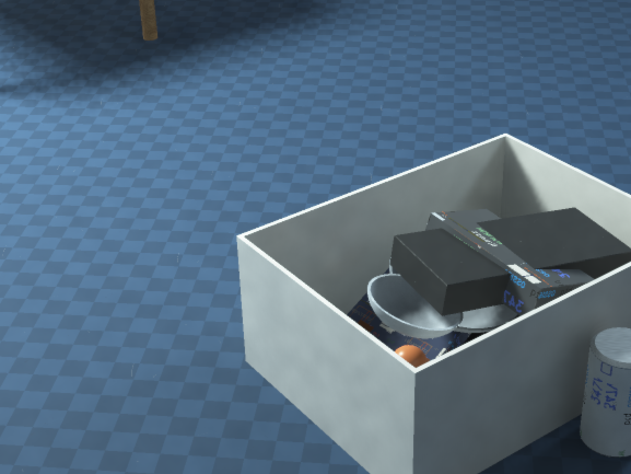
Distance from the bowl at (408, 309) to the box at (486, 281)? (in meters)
0.094
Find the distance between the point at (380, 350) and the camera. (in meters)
1.056
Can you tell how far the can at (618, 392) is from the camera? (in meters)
1.115
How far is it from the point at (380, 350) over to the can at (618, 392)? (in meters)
0.249
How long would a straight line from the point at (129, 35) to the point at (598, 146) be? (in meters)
0.955
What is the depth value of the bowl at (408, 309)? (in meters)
1.188
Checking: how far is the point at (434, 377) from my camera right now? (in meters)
1.038
